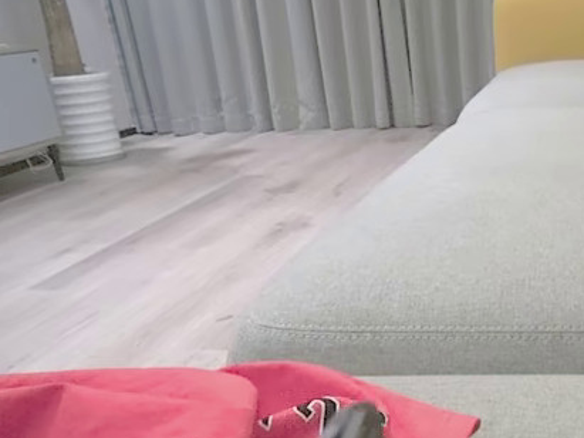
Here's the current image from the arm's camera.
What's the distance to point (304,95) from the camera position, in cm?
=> 386.7
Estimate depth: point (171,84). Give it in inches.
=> 161.6
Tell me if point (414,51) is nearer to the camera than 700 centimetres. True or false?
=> true
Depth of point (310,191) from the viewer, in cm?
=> 257.6
